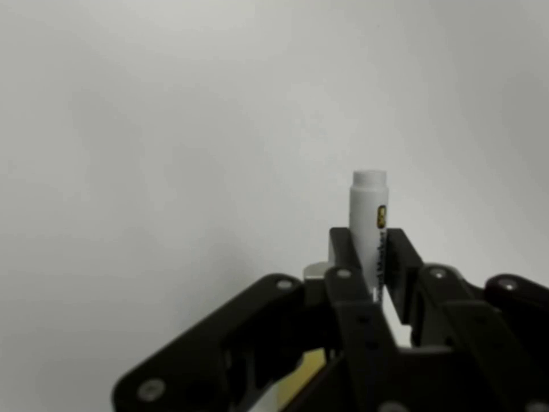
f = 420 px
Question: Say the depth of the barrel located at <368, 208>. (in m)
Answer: Around 0.157 m.

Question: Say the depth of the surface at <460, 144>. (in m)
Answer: Around 0.362 m.

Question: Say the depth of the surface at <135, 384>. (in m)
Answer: Around 0.085 m.

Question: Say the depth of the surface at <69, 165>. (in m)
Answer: Around 0.323 m.

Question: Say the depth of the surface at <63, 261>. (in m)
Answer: Around 0.319 m.

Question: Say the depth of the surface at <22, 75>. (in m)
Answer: Around 0.322 m.

